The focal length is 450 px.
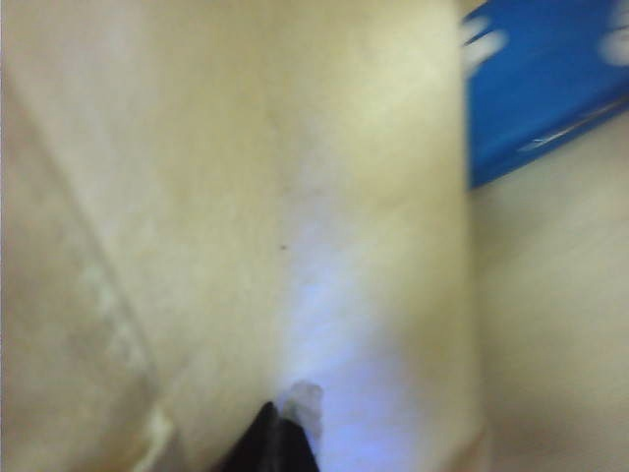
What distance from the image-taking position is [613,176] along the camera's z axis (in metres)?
0.161

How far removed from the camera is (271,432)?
8.5 centimetres

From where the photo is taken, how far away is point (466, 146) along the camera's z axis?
184mm

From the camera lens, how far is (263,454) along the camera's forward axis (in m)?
0.080

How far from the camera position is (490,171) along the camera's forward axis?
180 mm

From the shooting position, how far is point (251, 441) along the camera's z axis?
0.083m

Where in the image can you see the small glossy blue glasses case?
(536, 93)

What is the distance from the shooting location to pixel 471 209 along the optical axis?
18.0cm

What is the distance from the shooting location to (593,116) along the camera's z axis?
0.559 ft
